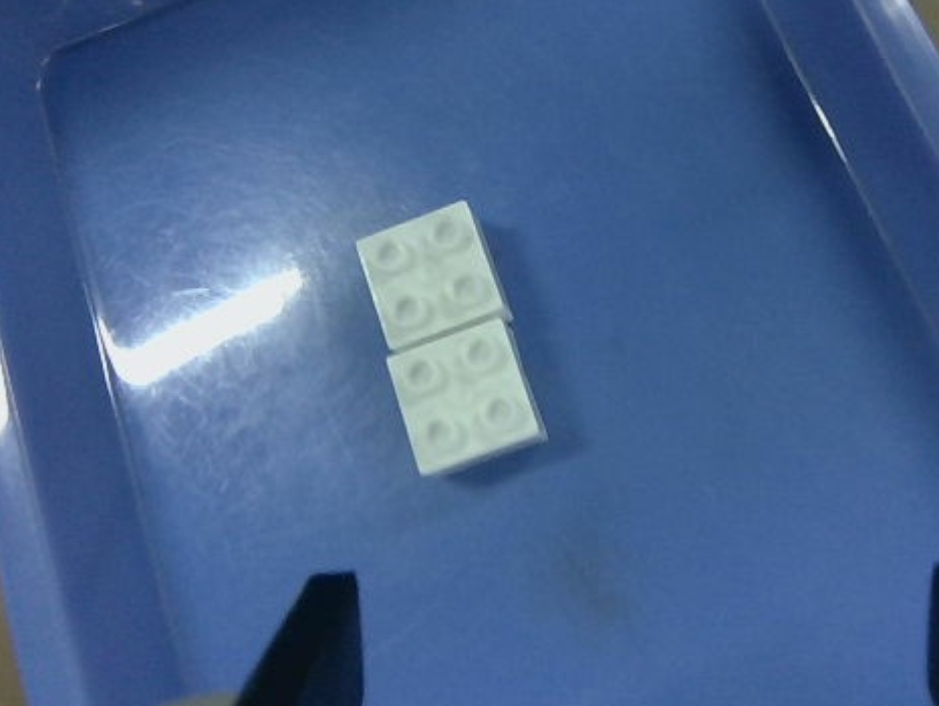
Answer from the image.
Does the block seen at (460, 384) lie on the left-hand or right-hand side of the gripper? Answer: In the photo, the block seen at (460, 384) is found to the left of the gripper.
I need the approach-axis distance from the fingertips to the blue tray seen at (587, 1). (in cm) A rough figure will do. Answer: Ignoring sideways offset, the blue tray is ahead of the fingertips along the tool axis by 14 cm.
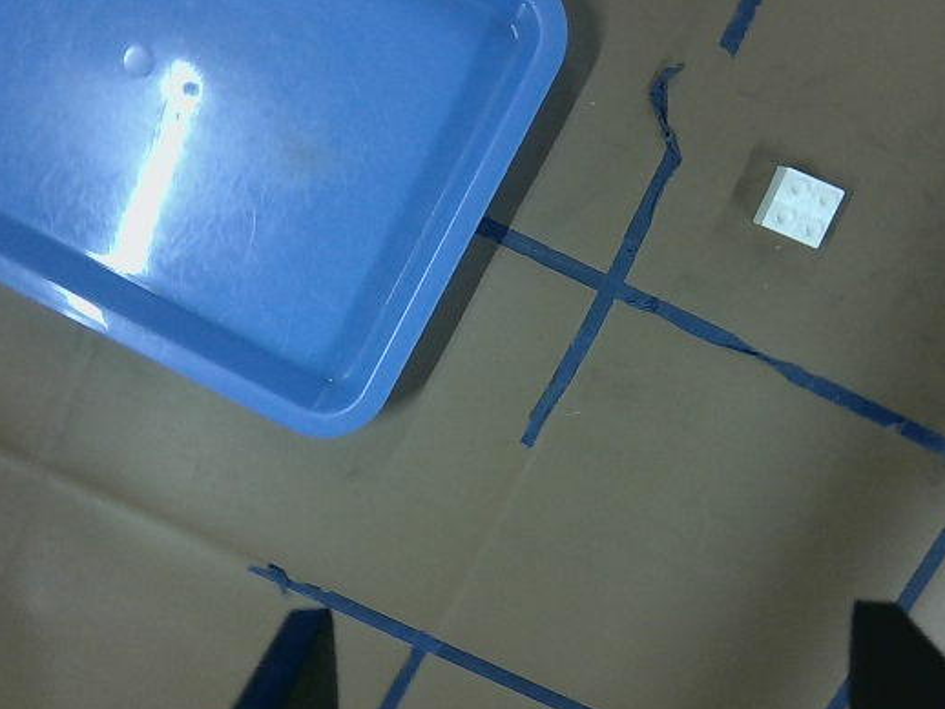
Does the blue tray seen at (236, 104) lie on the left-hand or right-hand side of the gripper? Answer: In the photo, the blue tray is found to the left of the gripper.
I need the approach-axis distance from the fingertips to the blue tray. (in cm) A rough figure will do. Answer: Ignoring sideways offset, the blue tray is ahead of the fingertips along the tool axis by 30 cm.
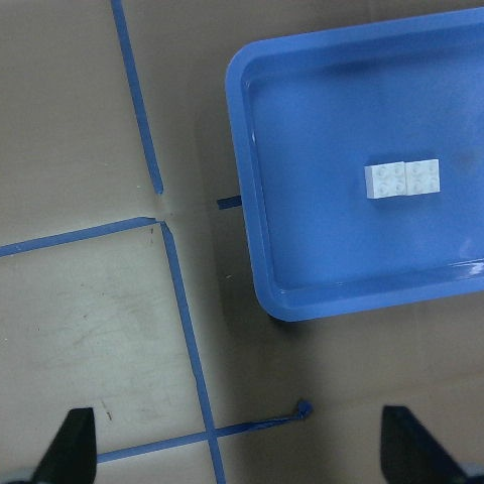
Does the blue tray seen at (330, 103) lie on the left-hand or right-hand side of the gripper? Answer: In the photo, the blue tray is found to the right of the gripper.
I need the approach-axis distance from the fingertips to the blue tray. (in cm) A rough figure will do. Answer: Ignoring sideways offset, the blue tray is ahead of the fingertips along the tool axis by 33 cm.
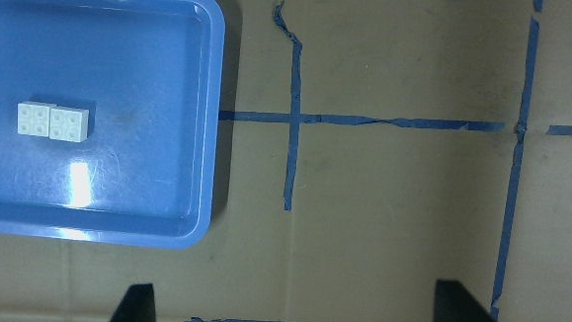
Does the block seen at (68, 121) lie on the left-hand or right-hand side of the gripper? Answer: In the photo, the block seen at (68, 121) is found to the left of the gripper.
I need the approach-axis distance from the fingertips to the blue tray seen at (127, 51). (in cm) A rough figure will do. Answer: Ignoring sideways offset, the blue tray is ahead of the fingertips along the tool axis by 33 cm.
